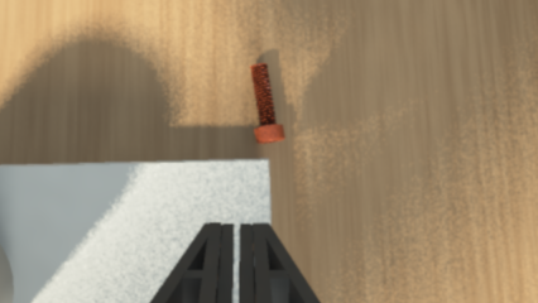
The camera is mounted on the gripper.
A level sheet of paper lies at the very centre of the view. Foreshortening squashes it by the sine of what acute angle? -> Roughly 77°
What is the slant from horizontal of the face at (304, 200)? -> Roughly 0°
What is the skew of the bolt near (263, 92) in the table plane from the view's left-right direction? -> Roughly 81°
